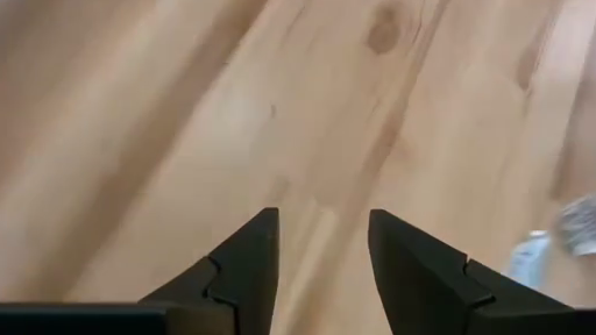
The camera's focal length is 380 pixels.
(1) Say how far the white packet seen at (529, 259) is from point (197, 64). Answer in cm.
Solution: 22.9
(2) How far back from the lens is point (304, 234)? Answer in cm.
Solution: 18.7
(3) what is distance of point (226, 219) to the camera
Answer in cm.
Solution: 17.3
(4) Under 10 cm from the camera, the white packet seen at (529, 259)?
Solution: No.
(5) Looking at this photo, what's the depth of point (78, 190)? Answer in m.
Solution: 0.151
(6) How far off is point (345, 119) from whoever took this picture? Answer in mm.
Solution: 206
